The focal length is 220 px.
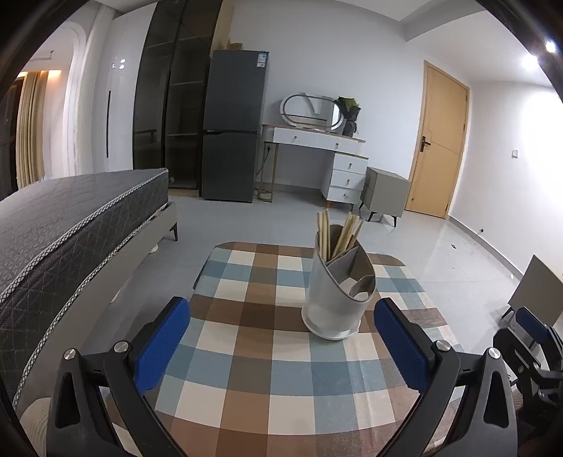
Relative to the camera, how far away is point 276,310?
1.350ft

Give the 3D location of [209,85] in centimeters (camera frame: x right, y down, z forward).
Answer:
(-59.3, -129.7, 140.2)

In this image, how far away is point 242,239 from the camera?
53.76 inches

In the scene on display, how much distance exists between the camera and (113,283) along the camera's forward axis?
613 millimetres

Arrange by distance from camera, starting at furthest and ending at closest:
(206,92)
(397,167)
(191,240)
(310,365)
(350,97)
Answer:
(397,167)
(350,97)
(206,92)
(191,240)
(310,365)

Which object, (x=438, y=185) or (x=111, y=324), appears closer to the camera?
(x=111, y=324)

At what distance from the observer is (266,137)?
1.730 m

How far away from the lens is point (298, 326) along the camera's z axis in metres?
0.381

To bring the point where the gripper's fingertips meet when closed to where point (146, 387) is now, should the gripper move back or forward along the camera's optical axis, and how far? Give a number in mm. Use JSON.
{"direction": "back", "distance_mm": 73}

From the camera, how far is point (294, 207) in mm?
2004

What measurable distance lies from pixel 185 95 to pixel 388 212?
7.220ft

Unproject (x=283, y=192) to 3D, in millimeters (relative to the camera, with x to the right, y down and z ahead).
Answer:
(24, -526, 2364)

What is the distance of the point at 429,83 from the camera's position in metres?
1.725

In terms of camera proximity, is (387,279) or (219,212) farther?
(219,212)

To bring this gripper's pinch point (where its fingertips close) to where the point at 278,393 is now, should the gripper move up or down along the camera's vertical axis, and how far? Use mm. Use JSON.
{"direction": "down", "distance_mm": 186}

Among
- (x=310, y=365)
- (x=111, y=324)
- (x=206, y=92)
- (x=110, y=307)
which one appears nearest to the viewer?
(x=310, y=365)

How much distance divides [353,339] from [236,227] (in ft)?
4.174

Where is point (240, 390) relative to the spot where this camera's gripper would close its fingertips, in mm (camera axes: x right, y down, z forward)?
(-58, 181, 124)

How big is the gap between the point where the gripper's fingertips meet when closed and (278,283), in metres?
0.361

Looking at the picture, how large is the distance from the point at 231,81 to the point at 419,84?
226.9cm

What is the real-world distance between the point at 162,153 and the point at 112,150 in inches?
27.32

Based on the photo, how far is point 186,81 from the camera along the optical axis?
56.79 inches

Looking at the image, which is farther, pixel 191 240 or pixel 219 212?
pixel 219 212

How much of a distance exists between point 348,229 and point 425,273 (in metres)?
1.263

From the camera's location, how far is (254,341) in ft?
1.110

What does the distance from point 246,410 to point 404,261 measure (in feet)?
4.774

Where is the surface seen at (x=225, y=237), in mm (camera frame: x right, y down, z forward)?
(-357, -21, 1369)
